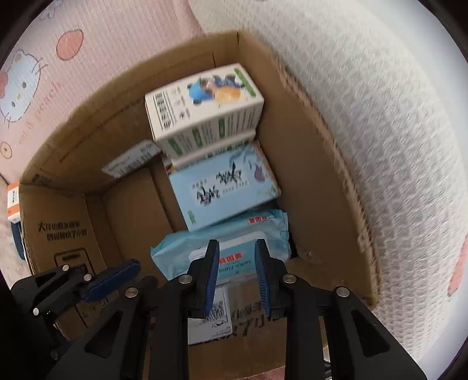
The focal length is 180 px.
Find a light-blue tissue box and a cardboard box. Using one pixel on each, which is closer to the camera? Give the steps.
Light-blue tissue box: at (213, 190), depth ≈ 18.2 cm
Cardboard box: at (207, 107), depth ≈ 13.1 cm
Comparison: 13.1 < 18.2
Closer: cardboard box
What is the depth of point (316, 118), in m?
0.103
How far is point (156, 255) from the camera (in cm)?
17.8
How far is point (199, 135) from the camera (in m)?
0.149
